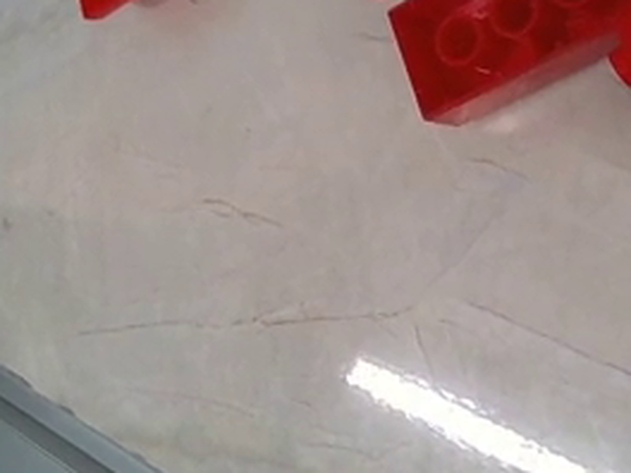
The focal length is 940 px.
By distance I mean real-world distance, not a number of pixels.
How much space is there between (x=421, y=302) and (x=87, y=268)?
137 mm

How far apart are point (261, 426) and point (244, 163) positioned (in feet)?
0.270

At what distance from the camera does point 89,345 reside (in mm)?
343

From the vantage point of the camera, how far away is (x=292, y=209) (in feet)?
0.949

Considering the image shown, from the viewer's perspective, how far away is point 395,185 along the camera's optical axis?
0.267 m

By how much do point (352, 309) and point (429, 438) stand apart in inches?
1.70

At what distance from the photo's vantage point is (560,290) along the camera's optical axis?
0.783 ft

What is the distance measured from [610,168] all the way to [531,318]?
4.4cm

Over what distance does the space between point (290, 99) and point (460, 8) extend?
0.074 m

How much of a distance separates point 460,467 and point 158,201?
0.136m

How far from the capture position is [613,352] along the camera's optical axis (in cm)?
23.1

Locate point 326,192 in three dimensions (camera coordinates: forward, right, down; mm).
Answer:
(282, 4, -13)

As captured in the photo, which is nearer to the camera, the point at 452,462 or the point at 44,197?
the point at 452,462

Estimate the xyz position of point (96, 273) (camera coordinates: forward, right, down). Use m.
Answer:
(0.341, -0.077, 0.013)

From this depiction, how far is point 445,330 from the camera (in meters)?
0.258

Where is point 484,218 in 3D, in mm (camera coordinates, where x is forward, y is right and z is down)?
(251, 46, -5)

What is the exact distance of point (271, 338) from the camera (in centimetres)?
29.5

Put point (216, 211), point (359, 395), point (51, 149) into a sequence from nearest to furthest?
1. point (359, 395)
2. point (216, 211)
3. point (51, 149)

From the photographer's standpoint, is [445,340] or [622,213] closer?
[622,213]

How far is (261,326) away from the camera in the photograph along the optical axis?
0.974 ft

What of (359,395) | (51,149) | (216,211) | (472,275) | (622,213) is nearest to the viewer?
(622,213)

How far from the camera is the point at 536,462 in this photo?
24.3cm

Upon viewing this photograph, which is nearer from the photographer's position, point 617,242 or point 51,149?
point 617,242
